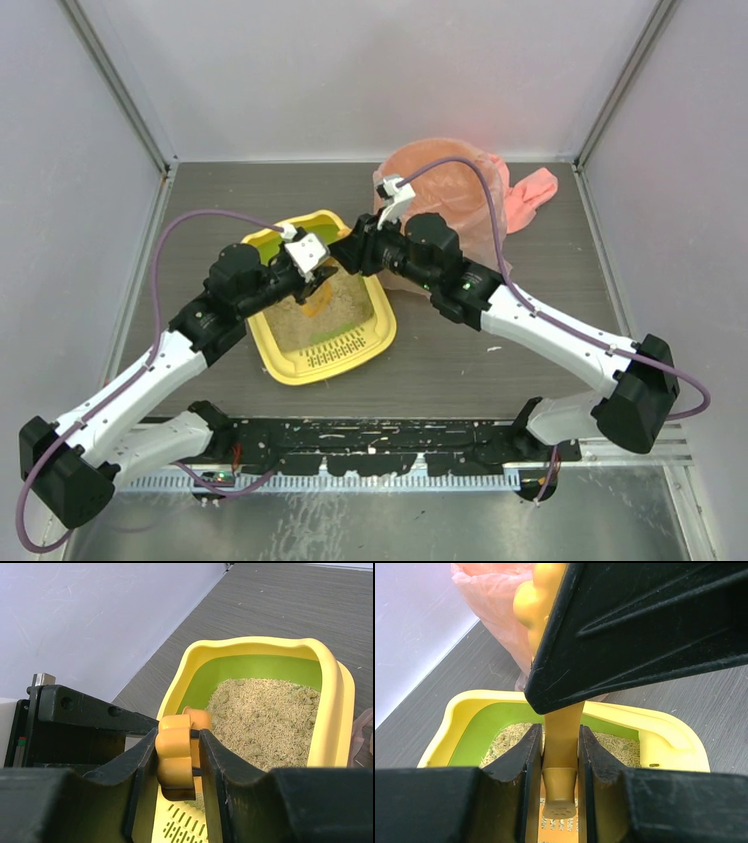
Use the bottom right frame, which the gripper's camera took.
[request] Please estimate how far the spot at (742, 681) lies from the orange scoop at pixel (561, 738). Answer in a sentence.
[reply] The orange scoop at pixel (561, 738) lies at a distance from the spot at (742, 681) of about 39.7cm.
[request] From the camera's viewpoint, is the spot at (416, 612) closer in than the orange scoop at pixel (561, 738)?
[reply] No
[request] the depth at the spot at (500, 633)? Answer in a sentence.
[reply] The range from the camera to the spot at (500, 633) is 30.7cm.
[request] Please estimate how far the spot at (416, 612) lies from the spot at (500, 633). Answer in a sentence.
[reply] The vector from the spot at (416, 612) to the spot at (500, 633) has a length of 33.7cm.
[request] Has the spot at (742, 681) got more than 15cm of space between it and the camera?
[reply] Yes
